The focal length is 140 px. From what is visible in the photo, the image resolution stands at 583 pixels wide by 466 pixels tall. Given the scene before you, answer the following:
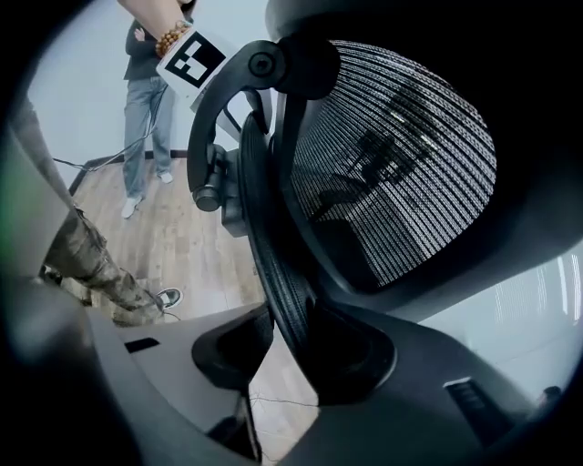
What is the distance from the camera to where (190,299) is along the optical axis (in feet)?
2.170

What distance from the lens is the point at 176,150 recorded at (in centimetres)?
107.4

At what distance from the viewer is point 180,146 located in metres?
1.074

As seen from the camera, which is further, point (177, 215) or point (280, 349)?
point (177, 215)

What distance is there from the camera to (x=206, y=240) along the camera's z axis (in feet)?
2.891

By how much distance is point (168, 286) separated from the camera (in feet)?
2.091

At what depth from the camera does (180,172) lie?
1063 millimetres

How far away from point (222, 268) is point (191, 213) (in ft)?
1.673

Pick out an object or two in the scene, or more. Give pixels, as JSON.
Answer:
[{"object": "mesh", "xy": [391, 154]}]

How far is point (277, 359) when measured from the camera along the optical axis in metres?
0.667

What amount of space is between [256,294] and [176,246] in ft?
2.098

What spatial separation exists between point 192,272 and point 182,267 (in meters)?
0.078

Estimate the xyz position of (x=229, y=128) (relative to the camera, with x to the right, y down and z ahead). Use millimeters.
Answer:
(-107, -174, 187)

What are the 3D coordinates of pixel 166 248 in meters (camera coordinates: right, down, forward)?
(-0.849, 0.112, 0.728)

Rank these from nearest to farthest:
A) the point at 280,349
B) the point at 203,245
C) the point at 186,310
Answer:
the point at 186,310
the point at 280,349
the point at 203,245

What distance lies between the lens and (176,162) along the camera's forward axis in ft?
3.583

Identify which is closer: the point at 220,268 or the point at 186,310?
the point at 186,310

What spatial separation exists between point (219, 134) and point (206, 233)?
3.402 ft
